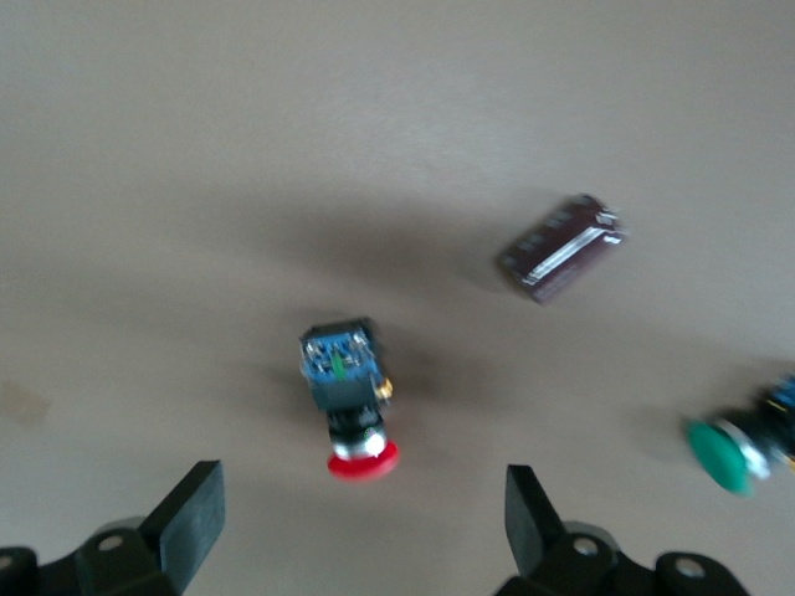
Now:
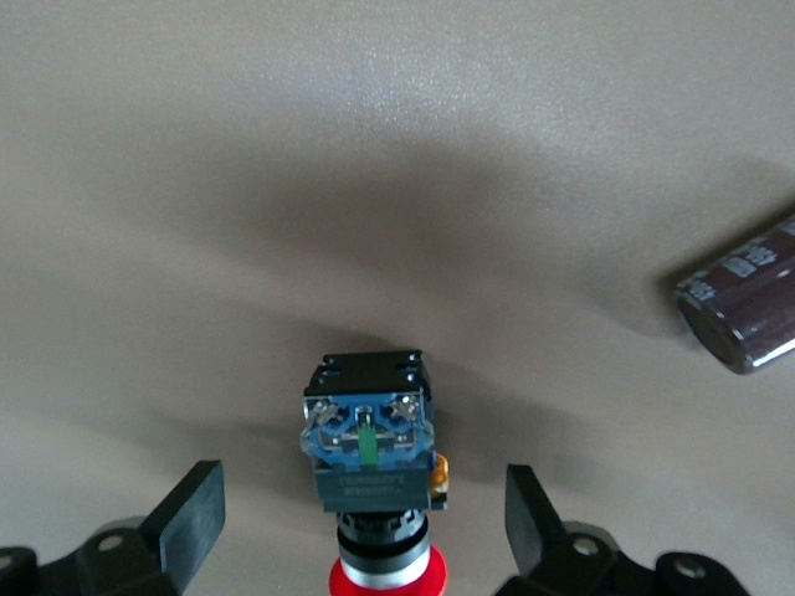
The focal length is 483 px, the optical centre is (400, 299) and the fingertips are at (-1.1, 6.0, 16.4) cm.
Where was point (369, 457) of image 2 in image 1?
[339, 374]
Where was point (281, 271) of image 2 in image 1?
[281, 274]
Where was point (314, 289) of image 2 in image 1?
[302, 285]
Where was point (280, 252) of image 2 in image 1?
[279, 263]
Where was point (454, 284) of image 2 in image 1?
[380, 275]
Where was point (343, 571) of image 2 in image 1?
[334, 452]
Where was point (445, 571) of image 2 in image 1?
[396, 451]
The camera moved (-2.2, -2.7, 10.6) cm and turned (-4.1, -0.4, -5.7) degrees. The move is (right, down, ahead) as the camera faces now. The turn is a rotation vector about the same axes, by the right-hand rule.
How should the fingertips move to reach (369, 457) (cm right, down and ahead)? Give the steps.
Same point in image 1: (339, 374)
Lens distortion: small
Without the rotation = (339, 374) rotated by (4.1, 0.4, 5.7) degrees = (338, 333)
Disparity in y = 333 - 457 = -124 px
Pixels from centre = 333 - 299 = 34 px
Depth = (focal length · move down - pixels from centre · move ahead) / disparity = (483 · (-2.7) - 34 · 10.6) / (-124) = (-1304.1 - 360.4) / (-124) = -1664.5 / (-124) = 13.4 cm
Right of the camera = (x - centre x) · depth / focal length = (369 - 400) · 13.4 / 483 = -0.9 cm
Down from the camera = (y - centre y) · depth / focal length = (457 - 299) · 13.4 / 483 = 4.4 cm
Offset = (right, down, depth) - fingertips = (-0.9, 4.4, 13.4) - (-1.1, 6.0, 16.4) = (0.2, -1.6, -3.0) cm
Between the fingers? no
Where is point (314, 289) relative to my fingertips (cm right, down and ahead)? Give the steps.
Same point in image 1: (302, 285)
Lens distortion: small
Without the rotation = (302, 285) rotated by (4.1, 0.4, 5.7) degrees = (309, 241)
Disparity in y = 241 - 289 = -48 px
Pixels from centre = 241 - 299 = -58 px
Depth = (focal length · move down - pixels from centre · move ahead) / disparity = (483 · (-2.7) - (-58) · 10.6) / (-48) = (-1304.1 - (-614.8)) / (-48) = -689.3 / (-48) = 14.4 cm
Right of the camera = (x - centre x) · depth / focal length = (314 - 400) · 14.4 / 483 = -2.6 cm
Down from the camera = (y - centre y) · depth / focal length = (289 - 299) · 14.4 / 483 = -0.3 cm
Offset = (right, down, depth) - fingertips = (-2.6, -0.3, 14.4) - (-1.1, 6.0, 16.4) = (-1.5, -6.3, -2.0) cm
Between the fingers? no
